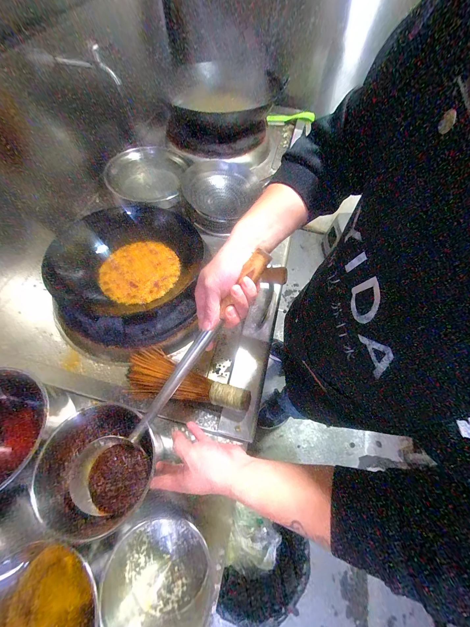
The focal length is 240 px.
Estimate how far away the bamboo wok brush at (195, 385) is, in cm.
54.3
